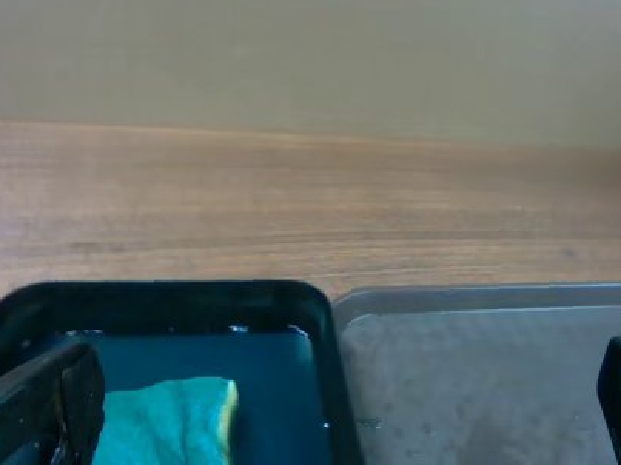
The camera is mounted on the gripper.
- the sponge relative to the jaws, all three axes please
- Left: 8.5 centimeters; down: 12.7 centimeters; forward: 9.0 centimeters.
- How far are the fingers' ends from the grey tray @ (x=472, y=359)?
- 26.7 centimeters.
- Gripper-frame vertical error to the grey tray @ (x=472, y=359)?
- Down: 17.9 centimeters.
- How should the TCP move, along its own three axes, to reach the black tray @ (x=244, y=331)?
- Left: 6.8 centimeters; down: 15.0 centimeters; forward: 17.6 centimeters.
